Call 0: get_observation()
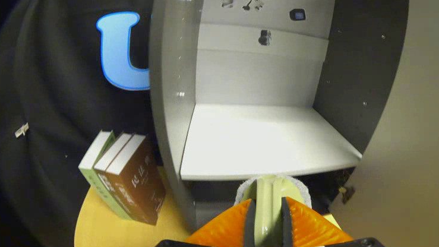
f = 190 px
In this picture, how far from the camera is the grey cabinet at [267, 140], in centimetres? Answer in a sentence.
The depth is 36.8 cm.
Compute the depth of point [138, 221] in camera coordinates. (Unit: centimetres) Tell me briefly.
Around 44.9 cm.
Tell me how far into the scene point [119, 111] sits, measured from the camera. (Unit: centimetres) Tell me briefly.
About 65.4 cm from the camera.
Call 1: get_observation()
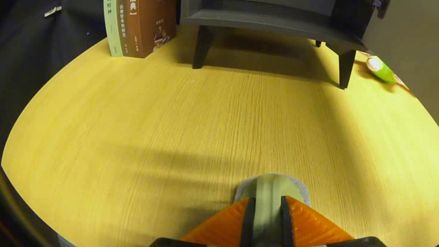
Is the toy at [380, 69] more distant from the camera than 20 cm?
yes
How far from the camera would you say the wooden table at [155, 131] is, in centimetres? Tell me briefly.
26.4 cm, roughly.
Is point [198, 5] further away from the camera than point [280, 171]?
yes
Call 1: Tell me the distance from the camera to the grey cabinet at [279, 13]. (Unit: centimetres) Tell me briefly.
Depth: 33.9 cm.
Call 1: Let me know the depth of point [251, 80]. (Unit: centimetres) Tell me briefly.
35.0 cm or so.
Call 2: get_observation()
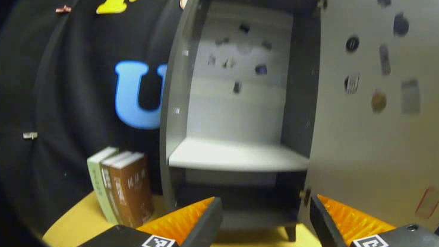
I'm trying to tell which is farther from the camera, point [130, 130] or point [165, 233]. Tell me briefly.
point [130, 130]
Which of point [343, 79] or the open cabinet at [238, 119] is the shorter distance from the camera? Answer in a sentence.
That's point [343, 79].
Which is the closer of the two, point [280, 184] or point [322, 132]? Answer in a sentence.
Point [322, 132] is the nearer one.
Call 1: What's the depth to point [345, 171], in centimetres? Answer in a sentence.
It's roughly 20.8 cm from the lens.
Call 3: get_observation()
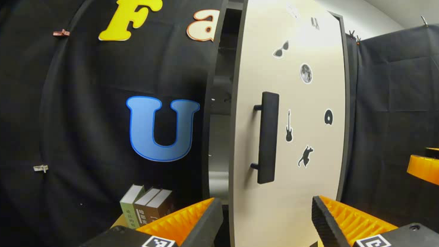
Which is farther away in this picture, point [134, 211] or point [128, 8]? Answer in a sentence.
Point [128, 8] lies farther out.
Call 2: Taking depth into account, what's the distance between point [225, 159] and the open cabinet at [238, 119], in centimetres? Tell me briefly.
Around 29.4 cm, point to point.
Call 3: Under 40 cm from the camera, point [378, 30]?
no
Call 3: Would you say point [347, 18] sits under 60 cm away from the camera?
no
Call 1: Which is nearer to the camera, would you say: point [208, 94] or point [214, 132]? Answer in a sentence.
It's point [214, 132].
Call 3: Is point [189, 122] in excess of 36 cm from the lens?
yes
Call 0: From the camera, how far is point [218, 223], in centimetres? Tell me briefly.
Maybe 10.3 cm.
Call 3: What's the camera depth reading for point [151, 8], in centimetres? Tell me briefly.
Estimated at 76.4 cm.
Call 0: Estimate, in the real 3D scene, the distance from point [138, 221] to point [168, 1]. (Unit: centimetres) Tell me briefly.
Looks like 57.7 cm.
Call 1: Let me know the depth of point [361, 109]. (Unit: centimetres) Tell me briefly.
About 29.7 cm from the camera.
